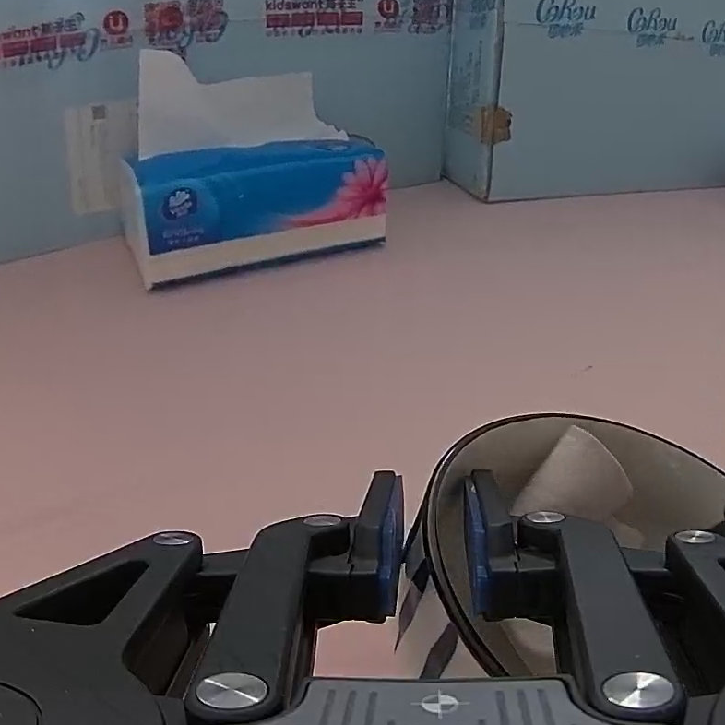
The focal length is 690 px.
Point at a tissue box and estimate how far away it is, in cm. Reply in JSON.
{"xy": [212, 210], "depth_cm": 35.9}
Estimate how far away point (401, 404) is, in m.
0.29
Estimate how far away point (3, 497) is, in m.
0.21
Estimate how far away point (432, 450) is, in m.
0.26
